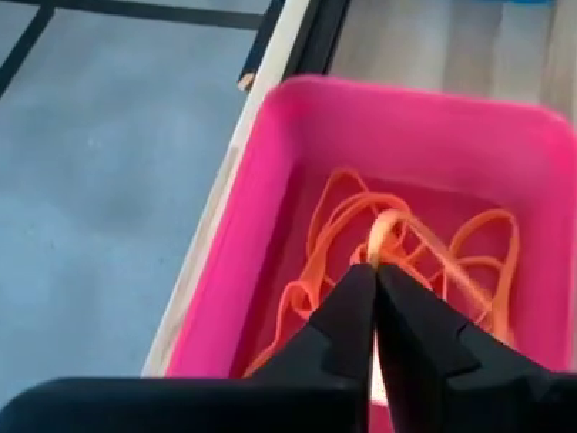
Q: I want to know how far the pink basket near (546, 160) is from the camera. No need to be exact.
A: 7 inches.
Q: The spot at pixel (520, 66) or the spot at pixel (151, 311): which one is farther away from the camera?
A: The spot at pixel (151, 311).
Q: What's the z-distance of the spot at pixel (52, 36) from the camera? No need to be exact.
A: 64 inches.
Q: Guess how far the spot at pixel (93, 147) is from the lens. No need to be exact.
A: 55 inches.
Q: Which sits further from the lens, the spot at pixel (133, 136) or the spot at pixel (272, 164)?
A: The spot at pixel (133, 136).
